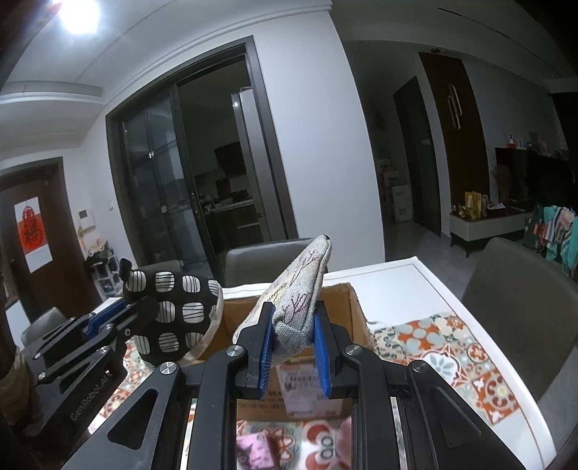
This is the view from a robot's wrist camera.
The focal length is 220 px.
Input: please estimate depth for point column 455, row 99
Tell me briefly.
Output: Looks like 1.47 m.
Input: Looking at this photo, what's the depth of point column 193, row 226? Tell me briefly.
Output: Estimated at 1.69 m.
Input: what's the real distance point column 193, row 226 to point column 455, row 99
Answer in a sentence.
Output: My estimate is 2.90 m.
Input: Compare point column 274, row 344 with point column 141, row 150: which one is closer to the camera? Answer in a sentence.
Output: Point column 274, row 344 is the nearer one.
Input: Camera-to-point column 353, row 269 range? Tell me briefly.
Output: 0.67 m, roughly.
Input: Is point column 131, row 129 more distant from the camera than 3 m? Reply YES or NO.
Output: NO
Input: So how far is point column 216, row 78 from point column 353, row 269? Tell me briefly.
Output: Roughly 2.05 m.
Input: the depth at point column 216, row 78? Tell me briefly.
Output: Around 1.52 m.
